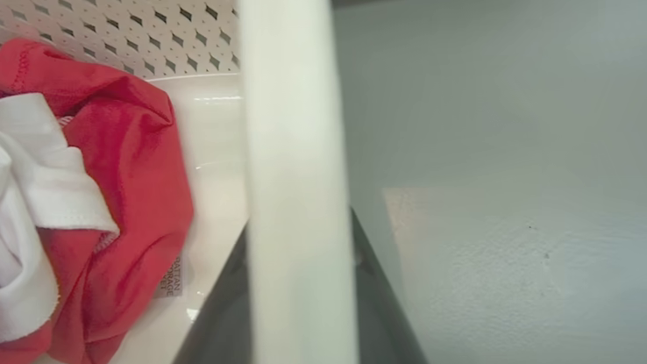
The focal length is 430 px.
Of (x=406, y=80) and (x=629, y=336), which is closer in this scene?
(x=629, y=336)

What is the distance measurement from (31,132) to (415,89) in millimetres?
166

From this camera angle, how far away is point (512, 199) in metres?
0.19

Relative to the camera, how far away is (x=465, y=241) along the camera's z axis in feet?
0.63

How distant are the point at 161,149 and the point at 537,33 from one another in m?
0.18

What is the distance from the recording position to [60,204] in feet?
0.52

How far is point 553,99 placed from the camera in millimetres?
198

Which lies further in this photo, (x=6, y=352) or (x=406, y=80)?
(x=406, y=80)

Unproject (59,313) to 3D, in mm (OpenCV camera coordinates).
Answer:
(-105, 52, 167)

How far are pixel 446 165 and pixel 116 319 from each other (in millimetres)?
162

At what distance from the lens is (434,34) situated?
217 mm

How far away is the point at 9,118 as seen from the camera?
0.527 feet

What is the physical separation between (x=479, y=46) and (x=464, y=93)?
0.081 feet

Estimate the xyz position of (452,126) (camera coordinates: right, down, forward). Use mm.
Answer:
(61, -26, 205)

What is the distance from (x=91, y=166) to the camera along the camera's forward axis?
0.18m

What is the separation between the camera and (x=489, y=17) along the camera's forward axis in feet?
0.70

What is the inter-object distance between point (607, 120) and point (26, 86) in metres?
0.25

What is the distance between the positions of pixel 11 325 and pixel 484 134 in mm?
206

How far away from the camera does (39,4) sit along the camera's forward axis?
17.4 cm

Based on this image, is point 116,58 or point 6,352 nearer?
point 6,352

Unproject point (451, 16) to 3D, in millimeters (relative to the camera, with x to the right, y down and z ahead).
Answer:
(63, -82, 217)
